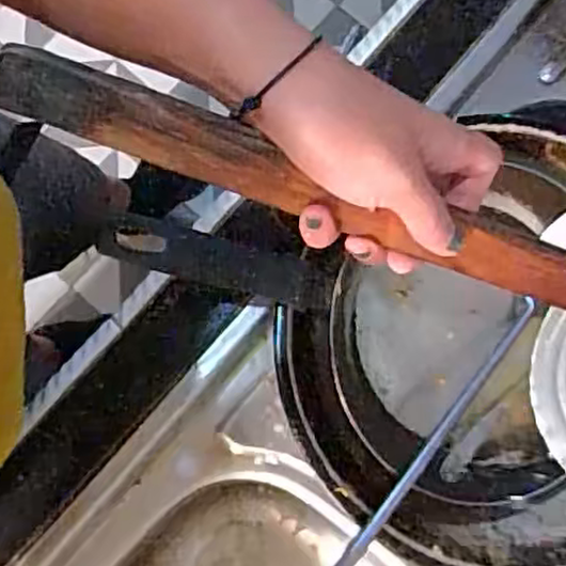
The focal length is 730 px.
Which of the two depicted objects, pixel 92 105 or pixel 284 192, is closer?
pixel 92 105

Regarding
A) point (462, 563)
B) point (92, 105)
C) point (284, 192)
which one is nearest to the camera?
point (92, 105)

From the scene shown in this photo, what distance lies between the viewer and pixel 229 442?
0.542 meters

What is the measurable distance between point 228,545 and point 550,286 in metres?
0.414

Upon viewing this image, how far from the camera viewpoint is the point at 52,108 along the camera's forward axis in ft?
0.947

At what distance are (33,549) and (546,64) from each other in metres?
0.531

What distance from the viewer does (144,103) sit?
0.290m

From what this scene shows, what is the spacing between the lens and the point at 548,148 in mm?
533

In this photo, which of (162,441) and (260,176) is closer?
(260,176)

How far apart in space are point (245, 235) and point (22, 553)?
0.265 meters

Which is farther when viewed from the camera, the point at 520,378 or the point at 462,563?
the point at 520,378

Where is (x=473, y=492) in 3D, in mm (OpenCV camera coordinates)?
(132, 144, 522)

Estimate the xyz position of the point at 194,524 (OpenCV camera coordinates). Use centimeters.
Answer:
(-7.7, 21.1, 66.2)

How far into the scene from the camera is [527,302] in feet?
1.819

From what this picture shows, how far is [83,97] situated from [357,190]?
116mm

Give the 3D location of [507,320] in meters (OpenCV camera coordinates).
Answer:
(0.169, 0.028, 0.556)

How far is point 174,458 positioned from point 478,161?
31.8cm

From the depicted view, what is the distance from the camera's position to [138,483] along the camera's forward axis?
0.535m

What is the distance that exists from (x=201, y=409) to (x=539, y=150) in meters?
0.313

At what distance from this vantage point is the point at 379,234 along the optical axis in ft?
1.140

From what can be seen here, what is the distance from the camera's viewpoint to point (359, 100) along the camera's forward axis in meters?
0.290

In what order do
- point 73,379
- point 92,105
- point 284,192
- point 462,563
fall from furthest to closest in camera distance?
point 73,379 > point 462,563 > point 284,192 > point 92,105

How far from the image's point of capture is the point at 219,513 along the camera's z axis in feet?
2.178
